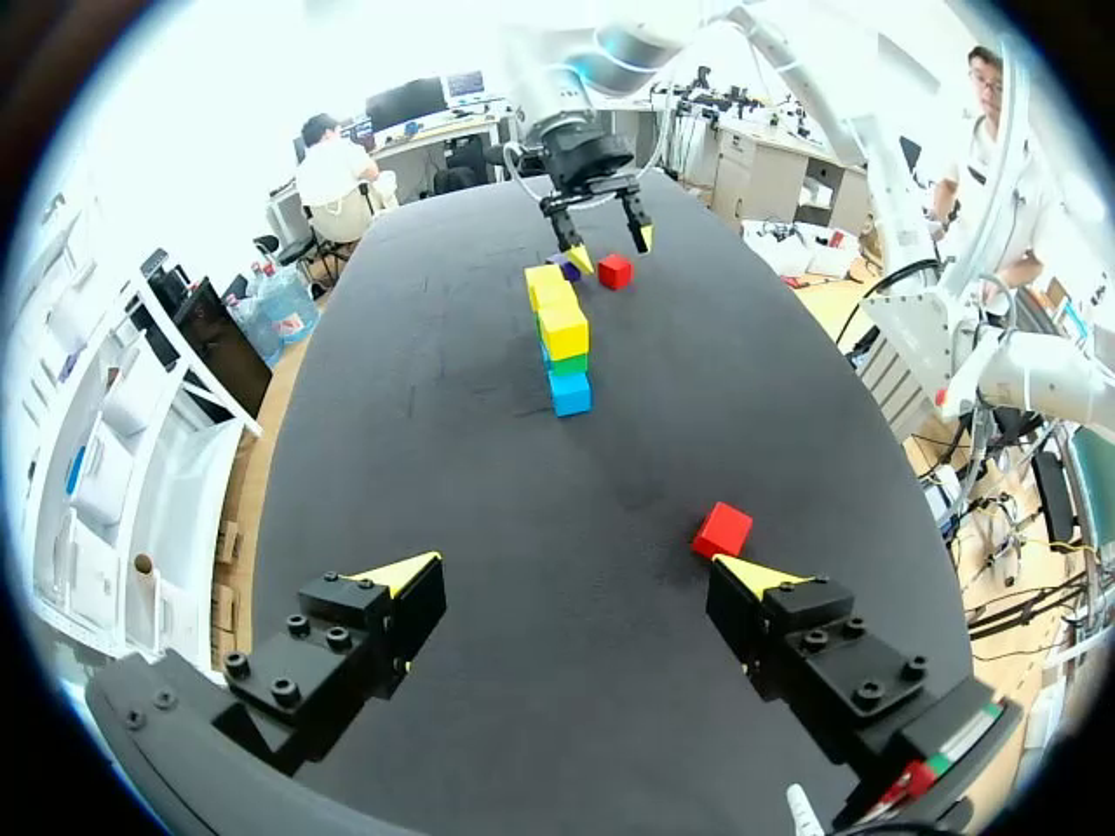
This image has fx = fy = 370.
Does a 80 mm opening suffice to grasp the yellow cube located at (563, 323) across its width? Yes.
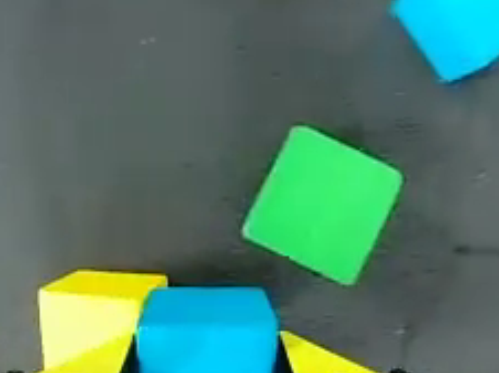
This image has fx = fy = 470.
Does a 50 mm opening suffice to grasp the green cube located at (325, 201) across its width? Yes.
